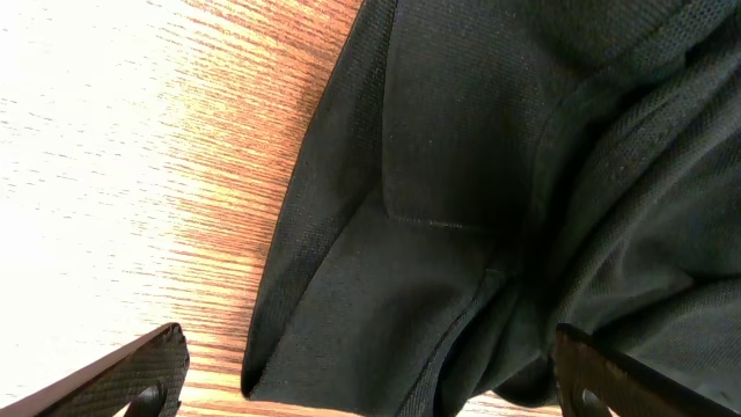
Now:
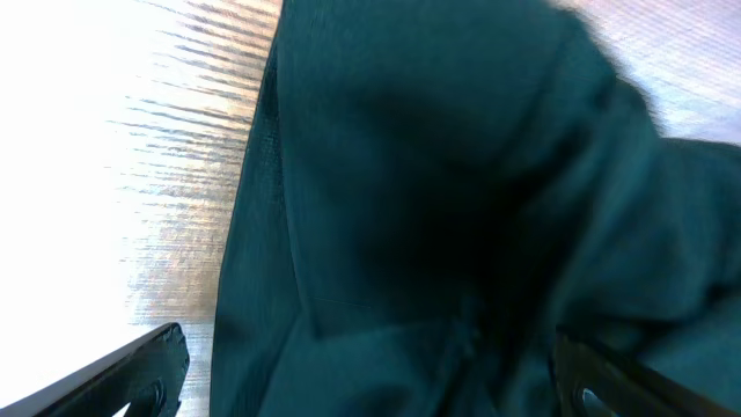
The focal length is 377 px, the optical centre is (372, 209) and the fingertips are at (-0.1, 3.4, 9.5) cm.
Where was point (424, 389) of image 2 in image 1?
[470, 294]
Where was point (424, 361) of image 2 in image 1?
[474, 269]
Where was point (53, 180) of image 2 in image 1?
out of view
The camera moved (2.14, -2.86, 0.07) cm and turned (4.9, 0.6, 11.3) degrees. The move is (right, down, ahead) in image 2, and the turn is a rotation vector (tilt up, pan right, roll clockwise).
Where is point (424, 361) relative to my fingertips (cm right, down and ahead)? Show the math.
Same point in image 1: (474, 269)
Lens distortion: small
With the camera's turn undone = (474, 269) rotated by (-4.9, -0.6, -11.3) degrees = (484, 281)
Disparity in y = 281 − 361 = -80 px
Pixels from centre = 281 − 209 = 72 px
Depth = (focal length × move down − pixels from centre × move ahead) / disparity = (377 × (-2.86) − 72 × 0.07) / (-80) = (-1078.22 − 5.04) / (-80) = -1083.26 / (-80) = 13.5 cm
Right of the camera = (x − centre x) × depth / focal length = (424 − 372) × 13.5 / 377 = 1.9 cm
Down from the camera = (y − centre y) × depth / focal length = (361 − 209) × 13.5 / 377 = 5.4 cm
From the fingertips = (right, down, depth) − fingertips = (1.9, 5.4, 13.5) − (-0.1, 3.4, 9.5) = (2.0, 2.0, 4.0) cm
Between the fingers? no
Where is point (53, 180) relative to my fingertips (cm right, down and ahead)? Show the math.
Same point in image 1: out of view, so can't triangulate
Depth by eye ≈ 9.5 cm
Right of the camera = (x − centre x) × depth / focal length = (53 − 372) × 9.5 / 377 = -8.0 cm
Down from the camera = (y − centre y) × depth / focal length = (180 − 209) × 9.5 / 377 = -0.7 cm
From the fingertips = (right, down, depth) − fingertips = (-8.0, -0.7, 9.5) − (-0.1, 3.4, 9.5) = (-7.9, -4.1, 0.0) cm
Between the fingers? no
